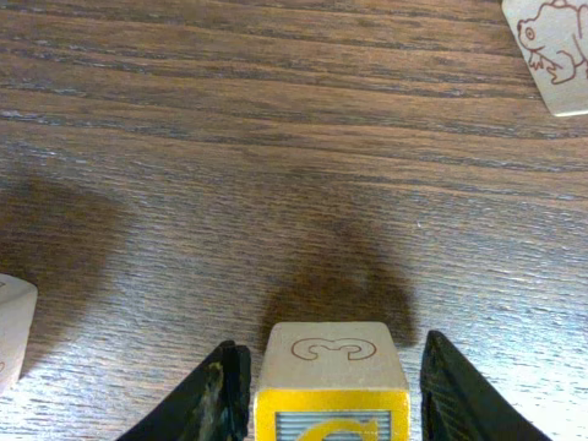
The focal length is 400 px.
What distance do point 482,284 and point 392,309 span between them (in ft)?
0.078

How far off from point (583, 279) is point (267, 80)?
0.095 metres

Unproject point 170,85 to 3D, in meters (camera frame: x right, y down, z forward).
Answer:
(-0.029, -0.032, 0.097)

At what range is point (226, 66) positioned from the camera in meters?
0.095

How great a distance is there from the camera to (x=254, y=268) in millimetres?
104

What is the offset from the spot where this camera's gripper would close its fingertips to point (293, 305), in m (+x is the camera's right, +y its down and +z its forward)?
(-0.006, -0.012, 0.009)

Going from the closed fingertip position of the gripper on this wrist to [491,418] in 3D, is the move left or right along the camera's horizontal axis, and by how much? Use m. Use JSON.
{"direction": "right", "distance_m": 0.024}

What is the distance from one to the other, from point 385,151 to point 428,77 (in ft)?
0.065

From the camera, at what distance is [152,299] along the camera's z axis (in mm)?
107

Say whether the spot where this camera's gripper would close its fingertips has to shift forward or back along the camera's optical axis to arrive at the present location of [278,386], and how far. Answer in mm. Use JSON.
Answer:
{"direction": "back", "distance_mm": 19}

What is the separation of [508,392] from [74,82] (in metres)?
0.137

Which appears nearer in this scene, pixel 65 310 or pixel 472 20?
pixel 472 20

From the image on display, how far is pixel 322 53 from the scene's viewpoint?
93mm

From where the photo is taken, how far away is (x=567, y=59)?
76 mm

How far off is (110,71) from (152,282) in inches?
2.08

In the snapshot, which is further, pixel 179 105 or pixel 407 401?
pixel 179 105

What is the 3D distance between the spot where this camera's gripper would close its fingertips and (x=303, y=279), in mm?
21

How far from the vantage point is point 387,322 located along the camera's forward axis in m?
0.103

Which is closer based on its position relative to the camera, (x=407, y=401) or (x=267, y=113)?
(x=407, y=401)

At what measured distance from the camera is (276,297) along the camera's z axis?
104 millimetres

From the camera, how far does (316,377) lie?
78mm

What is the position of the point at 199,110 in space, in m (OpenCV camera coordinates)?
(-0.023, -0.026, 0.098)

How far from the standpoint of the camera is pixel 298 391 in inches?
2.96

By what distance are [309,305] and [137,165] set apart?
56mm

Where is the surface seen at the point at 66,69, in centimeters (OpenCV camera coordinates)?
(-5.4, -3.6, 9.9)
